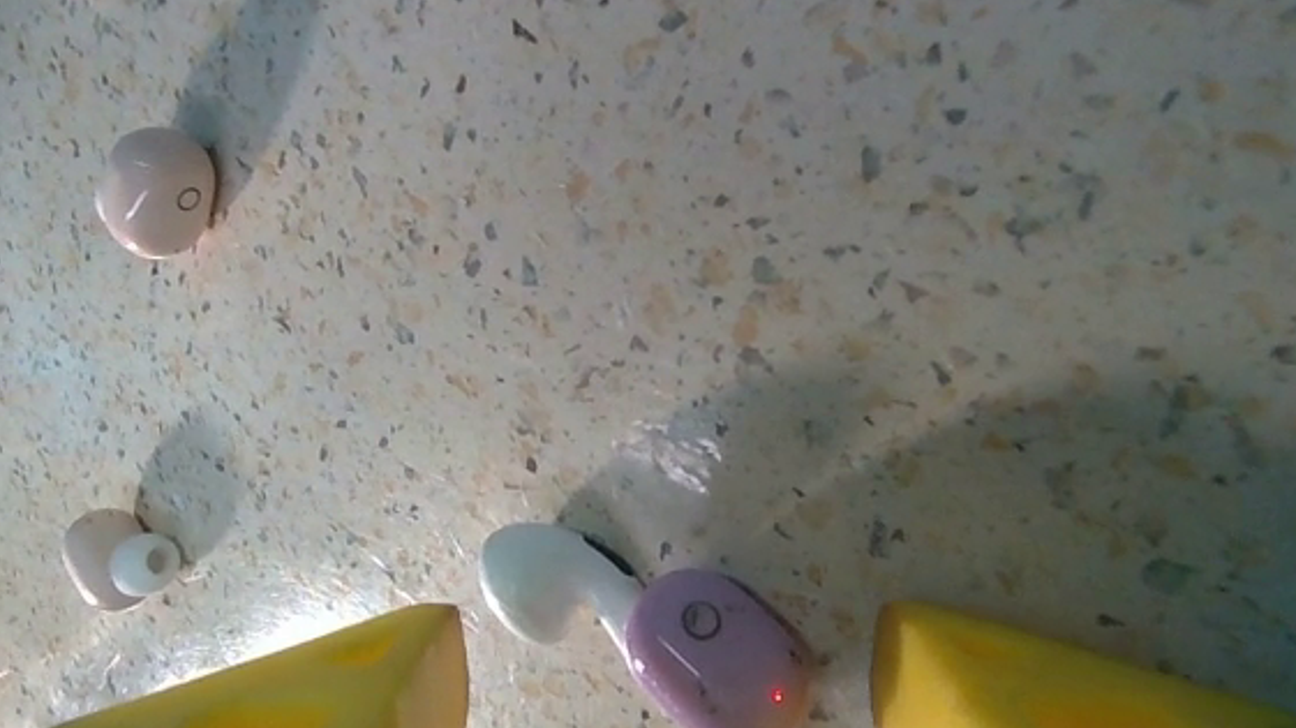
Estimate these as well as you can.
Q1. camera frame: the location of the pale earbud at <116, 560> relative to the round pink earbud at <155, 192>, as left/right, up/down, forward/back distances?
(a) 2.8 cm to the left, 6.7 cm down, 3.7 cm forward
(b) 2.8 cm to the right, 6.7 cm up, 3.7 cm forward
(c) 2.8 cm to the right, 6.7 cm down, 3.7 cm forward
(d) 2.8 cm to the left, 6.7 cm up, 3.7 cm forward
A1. a

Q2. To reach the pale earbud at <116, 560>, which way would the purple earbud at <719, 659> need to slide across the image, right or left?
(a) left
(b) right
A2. a

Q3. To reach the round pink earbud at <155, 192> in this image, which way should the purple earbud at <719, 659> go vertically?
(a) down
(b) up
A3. b

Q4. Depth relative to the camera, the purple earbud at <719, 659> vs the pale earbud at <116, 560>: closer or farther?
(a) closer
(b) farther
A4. a

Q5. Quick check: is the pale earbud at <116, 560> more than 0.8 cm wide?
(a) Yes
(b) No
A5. a

